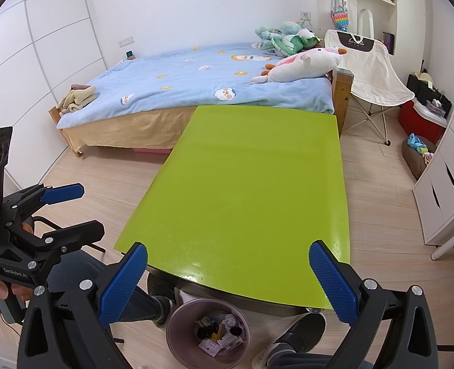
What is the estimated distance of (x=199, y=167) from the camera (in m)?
0.476

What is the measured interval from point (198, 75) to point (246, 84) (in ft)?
1.252

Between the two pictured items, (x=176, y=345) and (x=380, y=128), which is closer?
(x=176, y=345)

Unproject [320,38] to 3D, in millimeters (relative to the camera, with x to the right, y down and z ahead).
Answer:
(683, -1075, 996)

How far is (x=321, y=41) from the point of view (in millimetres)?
981

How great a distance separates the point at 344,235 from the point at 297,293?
14.9 cm

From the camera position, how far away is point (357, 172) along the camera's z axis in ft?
2.858

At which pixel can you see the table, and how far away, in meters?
(245, 186), 0.416 meters

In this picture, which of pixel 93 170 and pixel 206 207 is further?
pixel 93 170

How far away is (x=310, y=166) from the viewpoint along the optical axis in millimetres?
432

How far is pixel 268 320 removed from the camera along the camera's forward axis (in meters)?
0.524

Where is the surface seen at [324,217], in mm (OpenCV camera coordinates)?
(189, 63, 343)

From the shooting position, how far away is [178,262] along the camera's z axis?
0.322 metres

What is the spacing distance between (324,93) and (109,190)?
1.231 m

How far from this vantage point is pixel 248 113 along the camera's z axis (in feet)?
1.999

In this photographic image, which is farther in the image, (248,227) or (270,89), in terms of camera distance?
(270,89)

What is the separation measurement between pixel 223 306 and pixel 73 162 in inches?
68.95

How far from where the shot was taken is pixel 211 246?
1.102 feet
